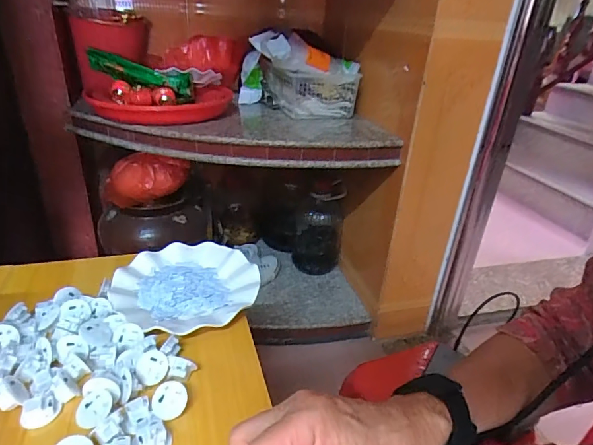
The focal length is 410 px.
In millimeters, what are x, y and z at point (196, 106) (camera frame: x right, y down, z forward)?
(-227, -263, 929)

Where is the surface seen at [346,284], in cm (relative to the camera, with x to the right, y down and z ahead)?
(15.9, 19.9, 131.0)

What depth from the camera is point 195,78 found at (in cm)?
103.1

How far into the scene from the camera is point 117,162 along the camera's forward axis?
1.13 metres

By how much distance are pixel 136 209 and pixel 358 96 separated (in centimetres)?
66.2

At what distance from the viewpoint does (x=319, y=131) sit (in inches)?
42.67

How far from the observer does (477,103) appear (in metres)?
0.95

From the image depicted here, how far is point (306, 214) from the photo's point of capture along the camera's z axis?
1258 millimetres

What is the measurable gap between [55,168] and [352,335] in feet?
3.15

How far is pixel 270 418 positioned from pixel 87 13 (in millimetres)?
1191

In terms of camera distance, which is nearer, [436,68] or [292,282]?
[436,68]

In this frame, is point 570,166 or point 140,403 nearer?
point 140,403

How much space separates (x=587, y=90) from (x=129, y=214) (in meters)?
2.47

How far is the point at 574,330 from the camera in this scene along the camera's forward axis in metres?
0.34

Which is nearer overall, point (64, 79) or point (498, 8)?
point (498, 8)

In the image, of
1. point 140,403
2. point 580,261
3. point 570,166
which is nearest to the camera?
point 140,403

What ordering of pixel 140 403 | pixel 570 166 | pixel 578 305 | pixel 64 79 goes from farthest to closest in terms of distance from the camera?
1. pixel 570 166
2. pixel 64 79
3. pixel 140 403
4. pixel 578 305

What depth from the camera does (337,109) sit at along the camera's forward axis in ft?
3.54

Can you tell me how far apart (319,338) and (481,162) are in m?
0.64

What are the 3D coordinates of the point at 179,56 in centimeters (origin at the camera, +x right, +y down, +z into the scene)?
(-32.8, -46.4, 114.6)

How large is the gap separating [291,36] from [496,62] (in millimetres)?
473

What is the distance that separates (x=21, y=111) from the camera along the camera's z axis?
1048 mm

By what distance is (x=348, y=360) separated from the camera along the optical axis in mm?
1155
